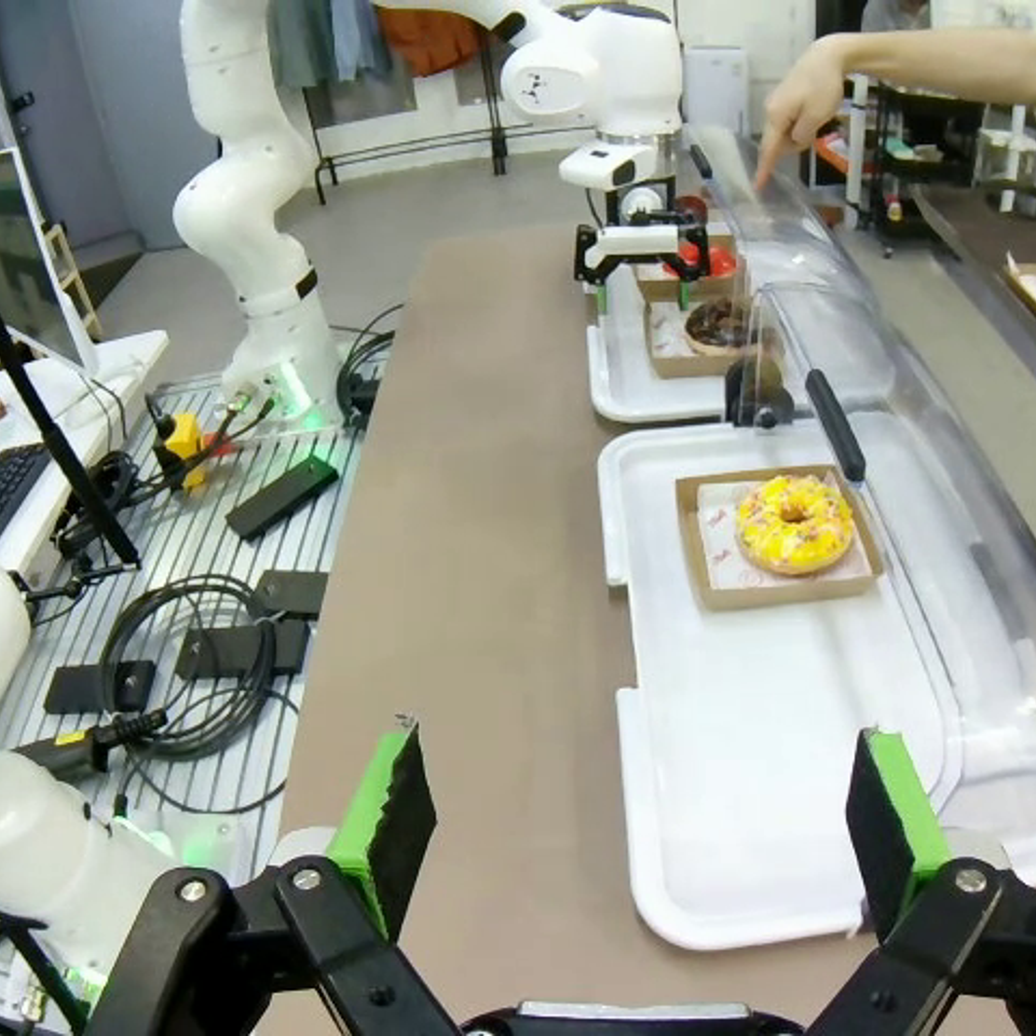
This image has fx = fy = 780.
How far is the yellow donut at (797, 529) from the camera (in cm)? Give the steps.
True span ≈ 9.3 cm
Opposite edges: (737, 525), (853, 525)
Span in the image = 853 − 737 = 116 px
Depth = focal length × true span / span in the image = 780 × 9.3 / 116 = 62.5 cm
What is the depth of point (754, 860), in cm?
43.9
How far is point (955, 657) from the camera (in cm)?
33.2
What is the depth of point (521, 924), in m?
0.431
